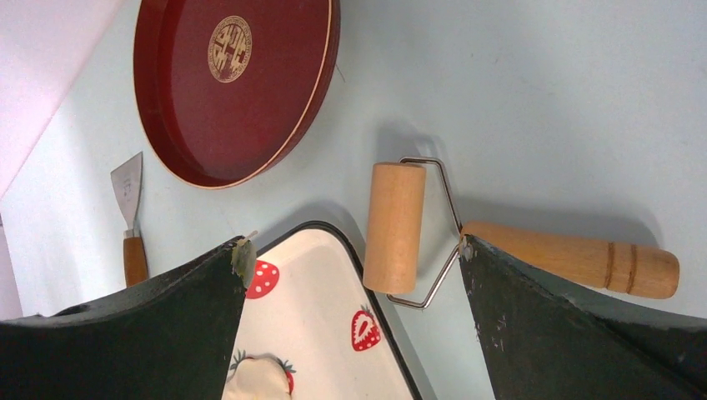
> Approach-axis distance from fingertips to the dough at (258,382), please.
8 millimetres.
> Approach-axis distance from fingertips to the strawberry-print tray at (313,321), please.
46 millimetres.
> Approach-axis distance from fingertips to the rolling pin at (629,268), please.
14 millimetres.
